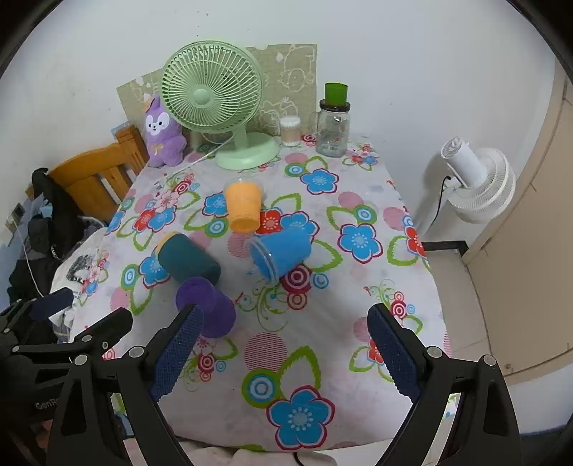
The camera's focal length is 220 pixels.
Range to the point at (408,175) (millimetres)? 725
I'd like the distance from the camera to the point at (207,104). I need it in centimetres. 34
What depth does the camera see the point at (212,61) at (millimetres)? 262
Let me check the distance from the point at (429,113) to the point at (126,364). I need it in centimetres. 84
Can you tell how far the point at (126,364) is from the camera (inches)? 2
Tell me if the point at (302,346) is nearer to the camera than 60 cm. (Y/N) Y
